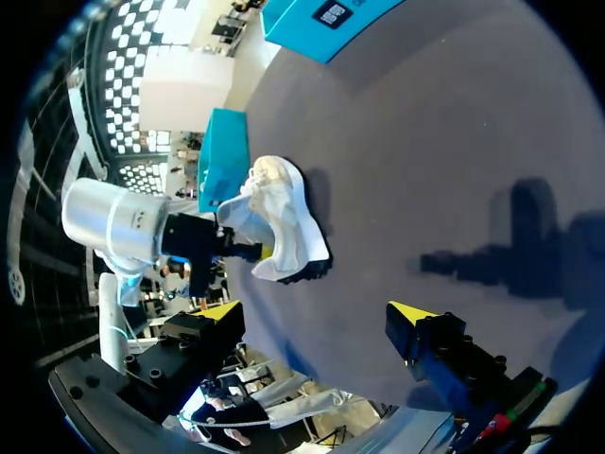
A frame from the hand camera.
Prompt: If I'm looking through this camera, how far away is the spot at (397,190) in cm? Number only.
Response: 23

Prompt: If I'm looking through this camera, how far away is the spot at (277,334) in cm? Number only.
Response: 53

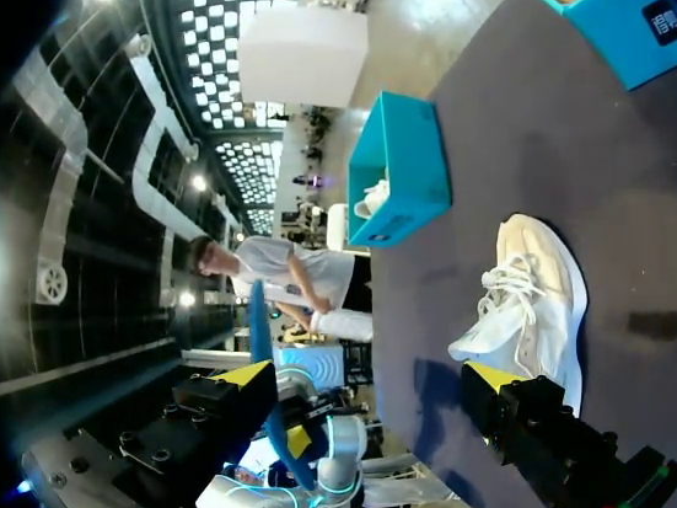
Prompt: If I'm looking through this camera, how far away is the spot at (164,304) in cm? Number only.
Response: 532

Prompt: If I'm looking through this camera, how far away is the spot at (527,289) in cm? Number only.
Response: 21

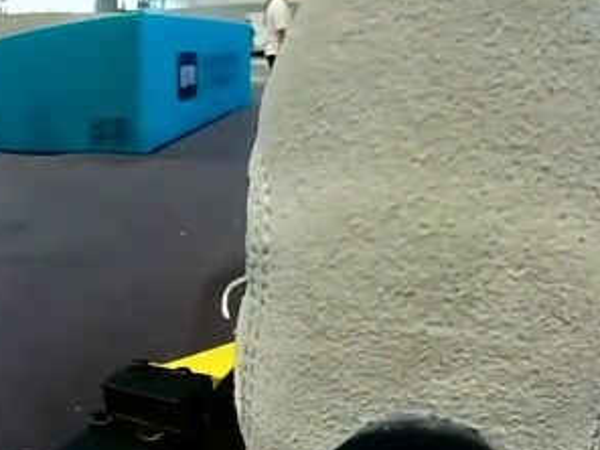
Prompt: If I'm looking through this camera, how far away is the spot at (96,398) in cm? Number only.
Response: 13

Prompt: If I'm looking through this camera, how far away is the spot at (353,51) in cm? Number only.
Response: 7

